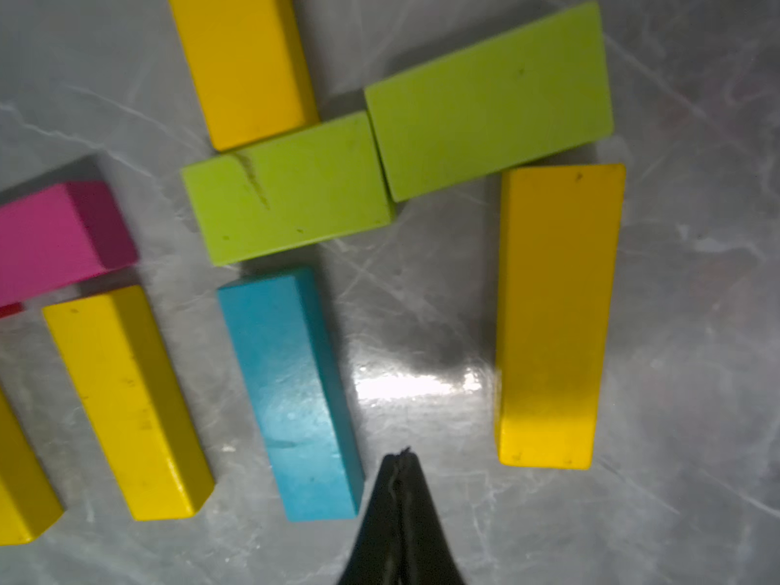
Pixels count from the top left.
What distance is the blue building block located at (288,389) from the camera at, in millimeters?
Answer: about 114 mm
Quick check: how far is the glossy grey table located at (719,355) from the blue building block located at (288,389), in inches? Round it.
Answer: about 6 in
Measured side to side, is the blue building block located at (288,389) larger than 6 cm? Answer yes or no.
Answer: no
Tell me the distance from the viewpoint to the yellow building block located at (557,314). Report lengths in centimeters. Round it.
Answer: about 10 cm
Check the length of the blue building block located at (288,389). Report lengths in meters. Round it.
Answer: about 0.09 m
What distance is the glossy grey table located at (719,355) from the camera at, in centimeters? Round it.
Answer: about 11 cm
